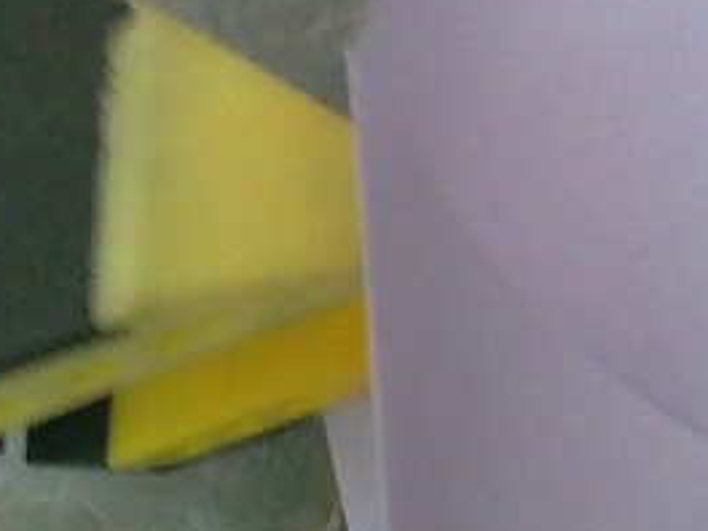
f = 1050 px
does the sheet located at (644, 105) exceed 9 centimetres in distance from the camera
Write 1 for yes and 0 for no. 1
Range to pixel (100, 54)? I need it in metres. It's roughly 0.111 metres from the lens.
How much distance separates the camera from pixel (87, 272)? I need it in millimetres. The depth is 105 millimetres.
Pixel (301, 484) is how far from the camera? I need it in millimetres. About 190 millimetres.
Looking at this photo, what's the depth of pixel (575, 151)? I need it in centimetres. Looks like 17.8 centimetres.
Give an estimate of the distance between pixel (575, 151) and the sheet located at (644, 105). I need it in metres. Just about 0.014 metres.
